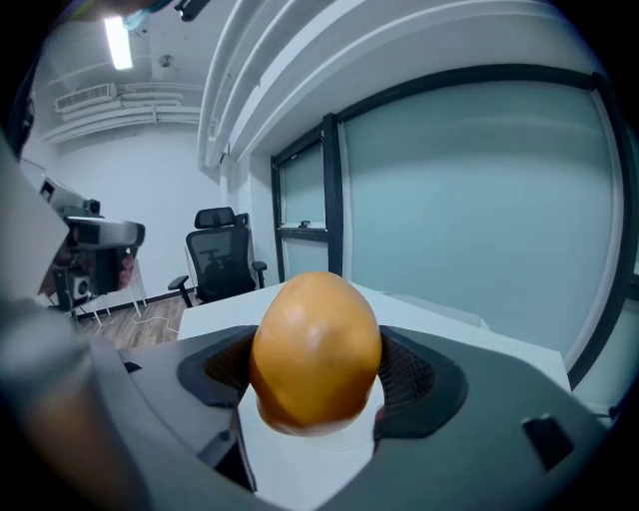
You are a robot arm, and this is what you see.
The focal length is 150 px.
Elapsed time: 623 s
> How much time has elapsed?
The elapsed time is 623 s.
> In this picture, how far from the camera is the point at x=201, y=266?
The point at x=201, y=266 sits about 1.029 metres away.
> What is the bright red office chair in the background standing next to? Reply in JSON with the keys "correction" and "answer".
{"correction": "The office chair is black, not bright red.", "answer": "It stands near a white wall, beyond the white table."}
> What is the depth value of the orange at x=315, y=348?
It's roughly 0.059 metres from the lens.
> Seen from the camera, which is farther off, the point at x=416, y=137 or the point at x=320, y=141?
The point at x=320, y=141, I'd say.
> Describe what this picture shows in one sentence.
A gripper holds a rounded, orange-coloured, fruit-like object over a white table in a room with a black office chair and large frosted windows.
